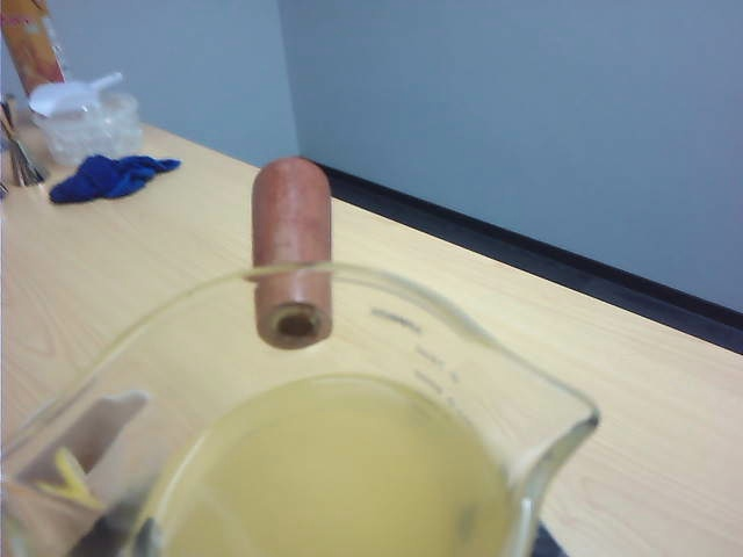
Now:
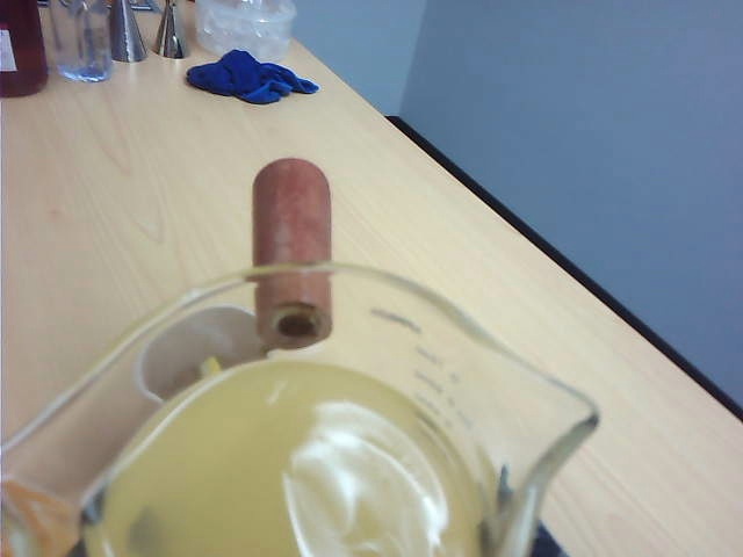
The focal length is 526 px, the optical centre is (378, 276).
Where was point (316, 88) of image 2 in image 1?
[178, 163]
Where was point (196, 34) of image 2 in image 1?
[51, 155]
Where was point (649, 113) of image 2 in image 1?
[509, 74]
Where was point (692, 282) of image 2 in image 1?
[607, 207]
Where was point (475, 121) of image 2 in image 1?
[367, 137]
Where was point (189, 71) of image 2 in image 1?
[51, 191]
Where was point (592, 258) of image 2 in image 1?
[516, 219]
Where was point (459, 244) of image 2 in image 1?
[341, 252]
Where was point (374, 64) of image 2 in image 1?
[257, 120]
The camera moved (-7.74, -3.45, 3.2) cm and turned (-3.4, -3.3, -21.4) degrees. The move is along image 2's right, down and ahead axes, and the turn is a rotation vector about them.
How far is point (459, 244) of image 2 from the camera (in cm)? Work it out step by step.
In image 1: (341, 252)
Lens distortion: small
Corrected for the turn = (341, 252) rotated by (3.4, 3.3, 21.4) degrees = (388, 215)
Disparity in x = 388 − 459 = -71 px
Pixels from centre = 388 − 378 = 10 px
Depth = (focal length × move right − pixels from centre × move ahead) / disparity = (526 × (-7.74) − 10 × 3.2) / (-71) = (-4071.24 − 32) / (-71) = -4103.24 / (-71) = 57.8 cm
